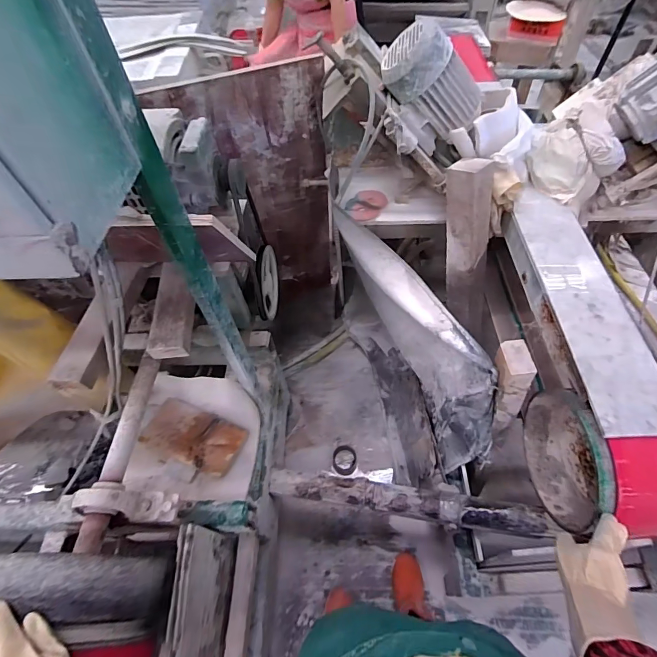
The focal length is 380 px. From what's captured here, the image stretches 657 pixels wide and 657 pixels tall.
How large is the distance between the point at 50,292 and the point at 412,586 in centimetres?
132.2

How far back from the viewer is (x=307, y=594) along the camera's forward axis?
3.607 feet

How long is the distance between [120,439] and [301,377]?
2.599 ft

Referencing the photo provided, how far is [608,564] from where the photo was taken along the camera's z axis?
50.8cm

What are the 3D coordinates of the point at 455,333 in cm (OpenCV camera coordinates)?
(28.5, 0.9, 82.6)

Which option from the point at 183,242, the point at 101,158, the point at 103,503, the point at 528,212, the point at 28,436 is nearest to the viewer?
the point at 101,158

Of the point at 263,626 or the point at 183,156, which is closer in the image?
the point at 183,156

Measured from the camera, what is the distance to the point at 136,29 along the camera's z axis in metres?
1.39

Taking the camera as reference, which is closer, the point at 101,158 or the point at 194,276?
the point at 101,158

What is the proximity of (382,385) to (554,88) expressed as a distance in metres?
1.70

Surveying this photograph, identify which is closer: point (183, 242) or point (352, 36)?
point (183, 242)

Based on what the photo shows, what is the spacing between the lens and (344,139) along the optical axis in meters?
1.04

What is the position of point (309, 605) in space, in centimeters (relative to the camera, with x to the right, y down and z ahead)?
(-4.6, 76.2, 108.7)

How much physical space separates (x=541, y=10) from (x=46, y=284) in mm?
2244

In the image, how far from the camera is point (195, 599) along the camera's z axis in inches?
27.41

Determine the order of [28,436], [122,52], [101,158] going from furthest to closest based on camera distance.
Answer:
[28,436], [122,52], [101,158]

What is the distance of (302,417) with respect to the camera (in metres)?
1.40

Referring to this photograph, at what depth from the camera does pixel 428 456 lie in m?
1.14

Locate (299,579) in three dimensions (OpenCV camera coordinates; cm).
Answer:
(-7.6, 71.0, 111.6)

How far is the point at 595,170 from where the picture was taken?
869 mm

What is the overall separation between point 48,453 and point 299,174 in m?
1.22

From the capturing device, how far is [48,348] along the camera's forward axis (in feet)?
2.43

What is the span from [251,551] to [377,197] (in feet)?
3.01
